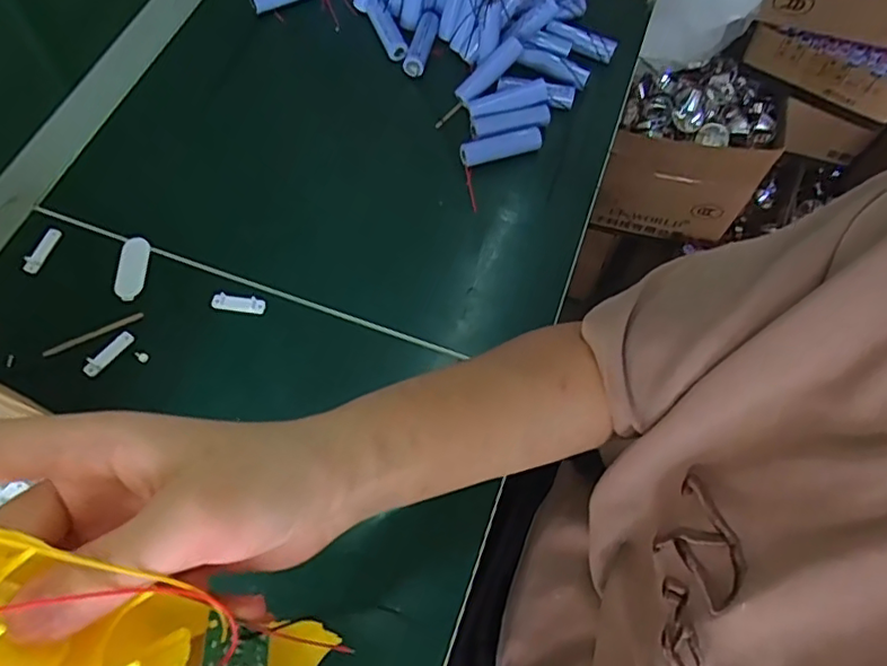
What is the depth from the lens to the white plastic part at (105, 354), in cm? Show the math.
Edges: (84, 373), (130, 333)
Actual span parallel to the image plane ≈ 4.2 cm
Apparent span = √((130 − 84)² + (373 − 333)²) = 61 px
Focal length ≈ 640 px
Distance from the camera = focal length × actual span / apparent span = 640 × 4.2 / 61 = 44.1 cm
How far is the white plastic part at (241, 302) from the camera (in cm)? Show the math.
Edges: (211, 299), (266, 307)
Actual span parallel to the image plane ≈ 3.9 cm
Apparent span = √((266 − 211)² + (307 − 299)²) = 56 px
Distance from the camera = focal length × actual span / apparent span = 640 × 3.9 / 56 = 44.6 cm
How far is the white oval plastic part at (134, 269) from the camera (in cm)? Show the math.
Edges: (139, 237), (125, 301)
Actual span parallel to the image plane ≈ 4.8 cm
Apparent span = √((139 − 125)² + (301 − 237)²) = 66 px
Distance from the camera = focal length × actual span / apparent span = 640 × 4.8 / 66 = 46.5 cm
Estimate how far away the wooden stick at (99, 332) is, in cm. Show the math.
Edges: (41, 356), (143, 313)
Actual span parallel to the image plane ≈ 7.6 cm
Apparent span = √((143 − 41)² + (356 − 313)²) = 111 px
Distance from the camera = focal length × actual span / apparent span = 640 × 7.6 / 111 = 43.8 cm
